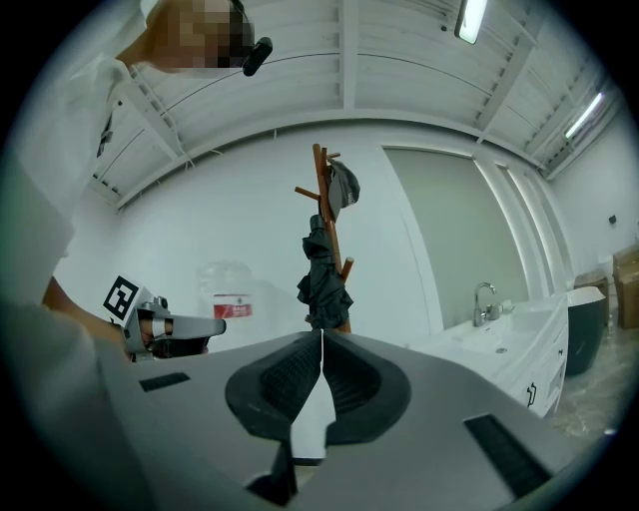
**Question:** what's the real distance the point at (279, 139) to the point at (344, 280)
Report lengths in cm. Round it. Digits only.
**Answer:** 159

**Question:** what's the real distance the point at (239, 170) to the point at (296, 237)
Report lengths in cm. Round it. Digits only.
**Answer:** 92

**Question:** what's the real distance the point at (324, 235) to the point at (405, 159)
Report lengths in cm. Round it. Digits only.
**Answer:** 155

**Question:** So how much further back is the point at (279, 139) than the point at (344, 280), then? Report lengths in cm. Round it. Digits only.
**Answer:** 92

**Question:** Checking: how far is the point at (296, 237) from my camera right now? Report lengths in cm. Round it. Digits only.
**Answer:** 91

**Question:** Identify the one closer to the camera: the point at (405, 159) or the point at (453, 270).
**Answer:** point at (453, 270)

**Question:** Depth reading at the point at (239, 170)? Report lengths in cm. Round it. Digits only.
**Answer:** 116

